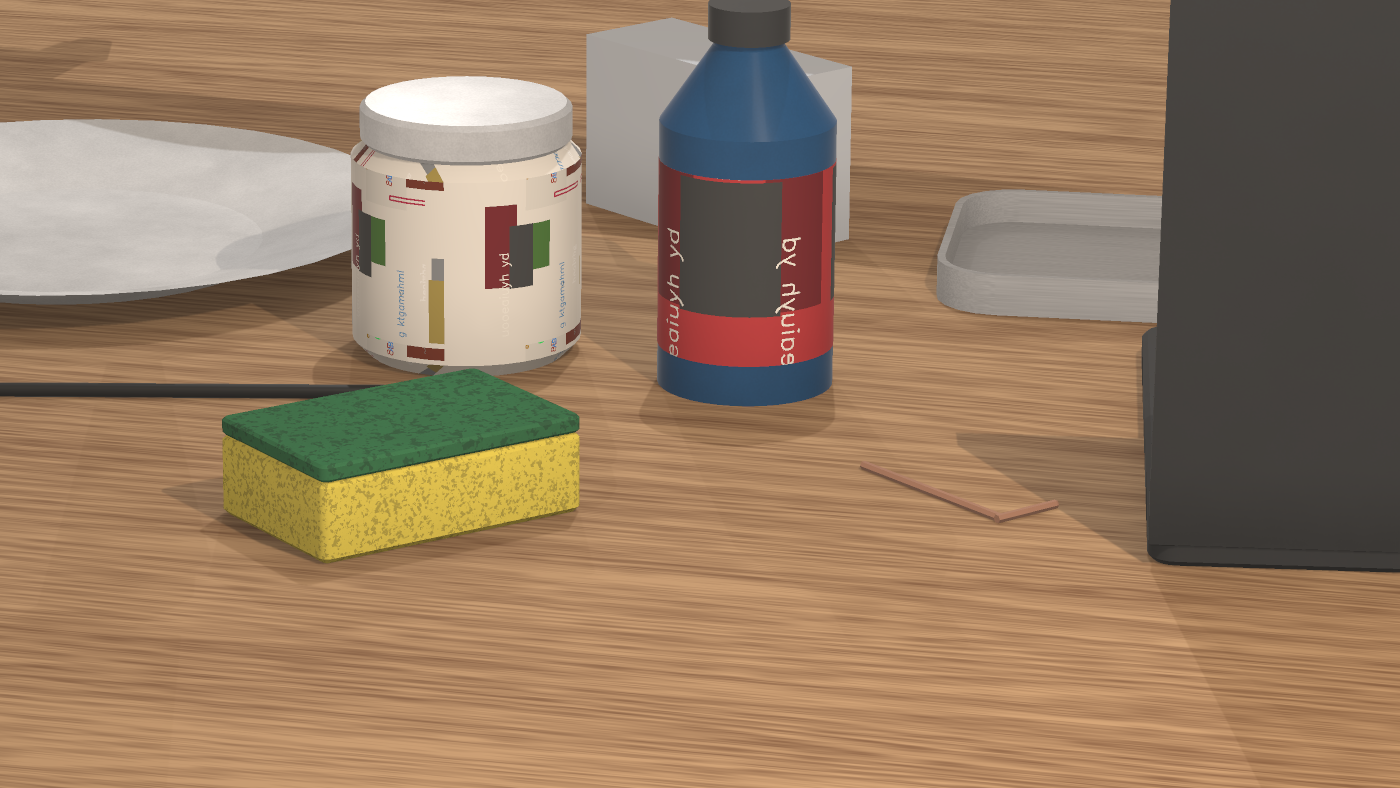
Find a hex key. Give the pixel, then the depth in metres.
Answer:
[959,500], 1.894 metres

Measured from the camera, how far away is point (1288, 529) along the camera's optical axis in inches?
71.96

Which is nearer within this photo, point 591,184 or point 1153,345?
point 1153,345

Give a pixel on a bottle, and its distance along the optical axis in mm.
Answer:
(746, 219), 1982 mm

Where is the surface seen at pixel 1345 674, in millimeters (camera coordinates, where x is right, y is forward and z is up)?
(204, 1740, -89)

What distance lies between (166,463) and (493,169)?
173 mm

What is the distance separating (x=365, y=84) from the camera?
8.052 ft

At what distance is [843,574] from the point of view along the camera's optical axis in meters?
1.827

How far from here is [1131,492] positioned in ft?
6.275

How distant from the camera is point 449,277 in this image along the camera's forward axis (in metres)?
2.017

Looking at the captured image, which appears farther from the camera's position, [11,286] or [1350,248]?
[11,286]

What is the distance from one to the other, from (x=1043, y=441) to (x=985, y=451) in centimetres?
2.5

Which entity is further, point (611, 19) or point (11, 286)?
point (611, 19)

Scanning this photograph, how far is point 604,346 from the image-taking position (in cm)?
207.3

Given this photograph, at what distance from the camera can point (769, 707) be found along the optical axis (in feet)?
5.598

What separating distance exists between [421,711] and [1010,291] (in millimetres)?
482

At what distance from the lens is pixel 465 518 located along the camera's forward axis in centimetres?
185.8

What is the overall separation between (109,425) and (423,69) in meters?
0.539

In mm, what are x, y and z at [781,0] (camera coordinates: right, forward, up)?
(30, 1996, 142)
